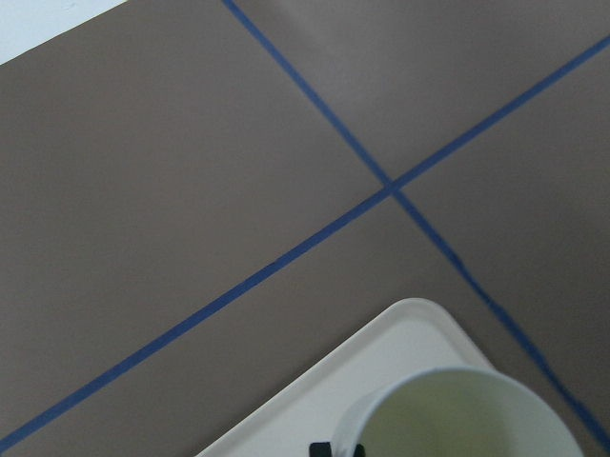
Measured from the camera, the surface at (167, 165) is 458 mm away.
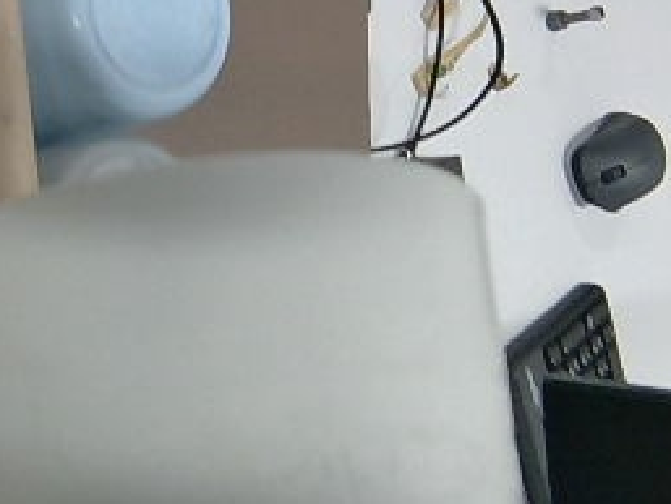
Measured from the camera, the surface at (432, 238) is 127 mm away.
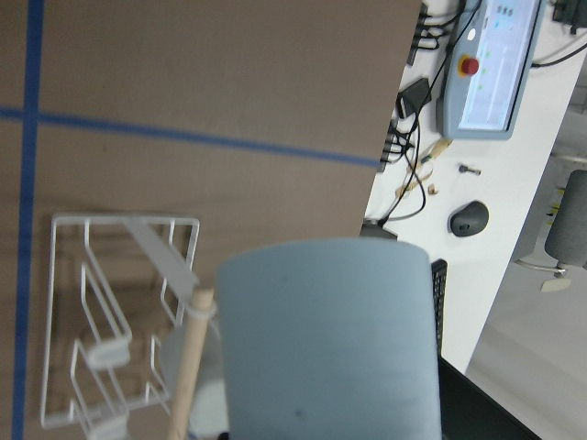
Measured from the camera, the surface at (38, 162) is 348 mm away.
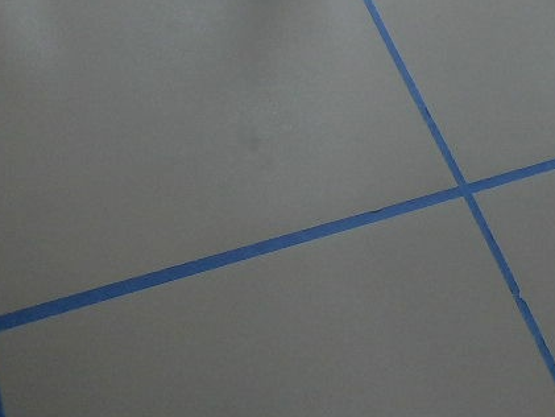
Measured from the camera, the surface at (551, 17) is 683 mm away.
